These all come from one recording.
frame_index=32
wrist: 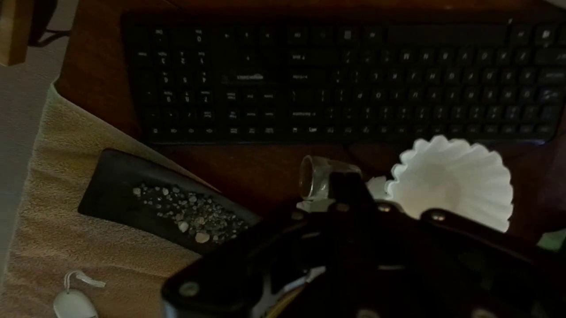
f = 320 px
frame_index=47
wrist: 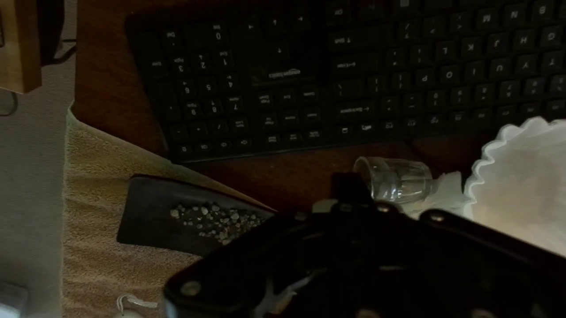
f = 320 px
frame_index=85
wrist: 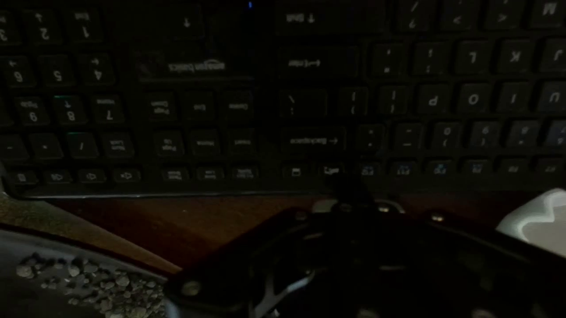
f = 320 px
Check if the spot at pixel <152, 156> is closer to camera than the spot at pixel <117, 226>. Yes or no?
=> Yes.
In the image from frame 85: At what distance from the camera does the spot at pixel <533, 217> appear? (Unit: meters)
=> 0.163 meters.
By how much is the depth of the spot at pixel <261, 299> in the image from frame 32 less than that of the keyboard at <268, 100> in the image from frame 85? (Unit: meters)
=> 0.055 meters.
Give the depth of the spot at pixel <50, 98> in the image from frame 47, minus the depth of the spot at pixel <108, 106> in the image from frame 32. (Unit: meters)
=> 0.756 meters.
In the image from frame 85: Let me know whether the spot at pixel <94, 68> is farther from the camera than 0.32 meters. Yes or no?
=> No.
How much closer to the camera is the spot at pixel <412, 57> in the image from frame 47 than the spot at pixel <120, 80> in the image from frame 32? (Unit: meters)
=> 0.092 meters.
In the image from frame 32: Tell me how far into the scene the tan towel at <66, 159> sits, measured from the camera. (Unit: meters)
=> 0.382 meters.
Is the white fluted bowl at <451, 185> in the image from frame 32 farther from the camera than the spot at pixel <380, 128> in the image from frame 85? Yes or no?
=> Yes.
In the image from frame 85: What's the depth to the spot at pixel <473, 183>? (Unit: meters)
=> 0.175 meters.
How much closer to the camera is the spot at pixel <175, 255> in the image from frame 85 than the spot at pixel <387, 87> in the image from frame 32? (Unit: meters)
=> 0.092 meters.
